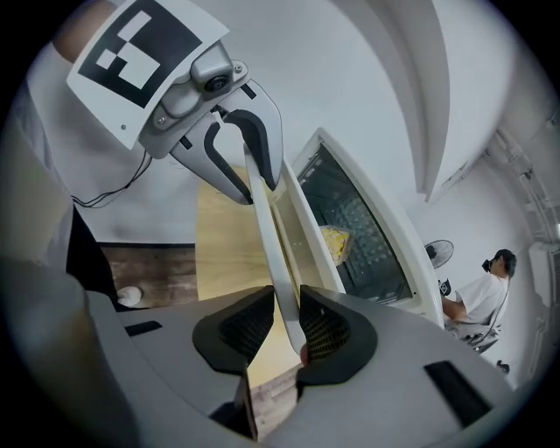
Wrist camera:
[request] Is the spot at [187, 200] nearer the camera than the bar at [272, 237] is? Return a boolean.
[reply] False
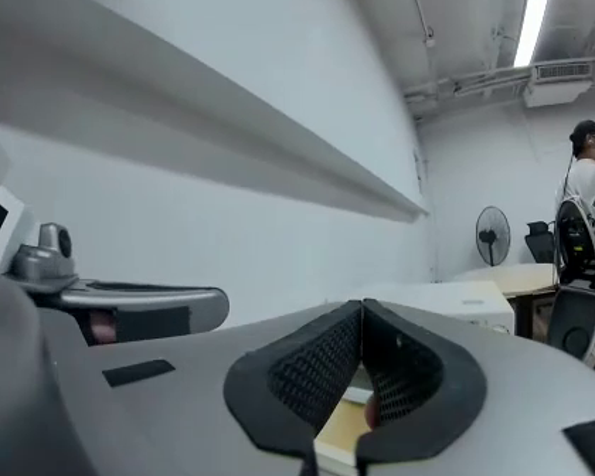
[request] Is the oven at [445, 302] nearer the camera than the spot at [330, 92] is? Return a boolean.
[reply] True
